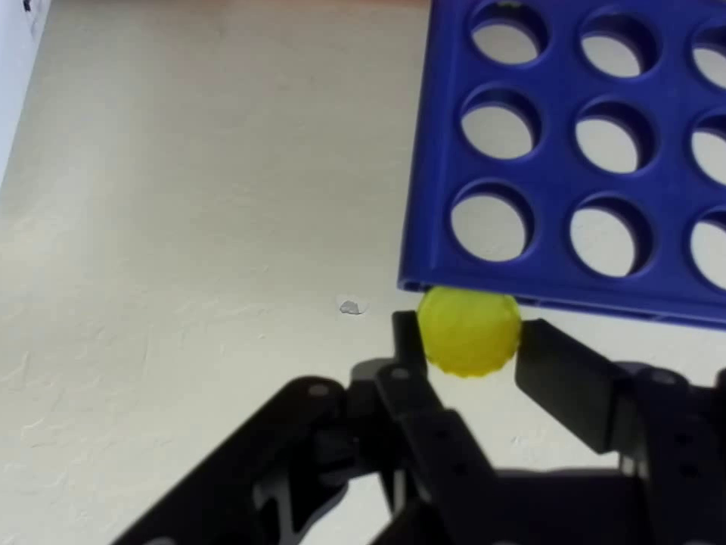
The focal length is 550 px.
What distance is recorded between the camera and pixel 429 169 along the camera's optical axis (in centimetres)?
16.3

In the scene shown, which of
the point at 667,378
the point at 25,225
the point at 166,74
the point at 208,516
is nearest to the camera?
the point at 208,516

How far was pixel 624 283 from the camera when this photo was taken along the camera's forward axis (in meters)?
0.154

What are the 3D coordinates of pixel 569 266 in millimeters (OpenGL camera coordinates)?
(59, 2, -156)

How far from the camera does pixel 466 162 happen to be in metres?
0.164

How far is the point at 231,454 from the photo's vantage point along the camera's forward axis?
9.7 centimetres

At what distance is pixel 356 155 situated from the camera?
38.7 centimetres

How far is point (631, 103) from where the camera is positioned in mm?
169

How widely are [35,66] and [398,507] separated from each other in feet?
1.387

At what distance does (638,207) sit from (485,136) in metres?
0.246

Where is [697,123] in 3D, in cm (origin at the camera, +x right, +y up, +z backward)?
(10.2, 4.6, -16.8)

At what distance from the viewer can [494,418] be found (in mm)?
349

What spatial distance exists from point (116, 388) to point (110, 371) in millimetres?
12

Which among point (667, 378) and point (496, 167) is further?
point (496, 167)

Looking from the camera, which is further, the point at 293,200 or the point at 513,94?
the point at 293,200

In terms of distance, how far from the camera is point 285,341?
14.10 inches

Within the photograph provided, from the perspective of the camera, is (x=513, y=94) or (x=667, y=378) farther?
(x=513, y=94)

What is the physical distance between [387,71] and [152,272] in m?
0.216

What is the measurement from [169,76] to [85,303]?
6.66 inches

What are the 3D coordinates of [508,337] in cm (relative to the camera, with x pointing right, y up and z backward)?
(4.1, -1.8, -15.6)

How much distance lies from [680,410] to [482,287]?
0.060 metres

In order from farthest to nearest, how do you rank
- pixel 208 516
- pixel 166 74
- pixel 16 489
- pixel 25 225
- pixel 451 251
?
pixel 166 74
pixel 25 225
pixel 16 489
pixel 451 251
pixel 208 516

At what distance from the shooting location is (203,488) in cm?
8.9
